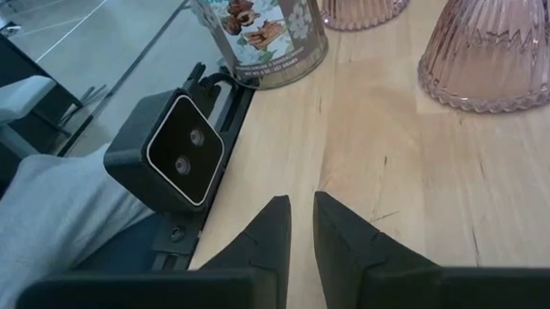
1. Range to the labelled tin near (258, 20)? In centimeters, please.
It's 18.5 centimeters away.
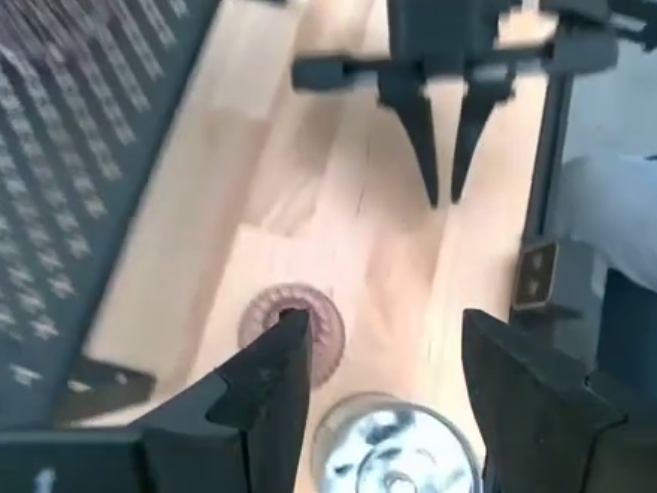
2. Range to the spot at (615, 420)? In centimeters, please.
It's 5.8 centimeters away.
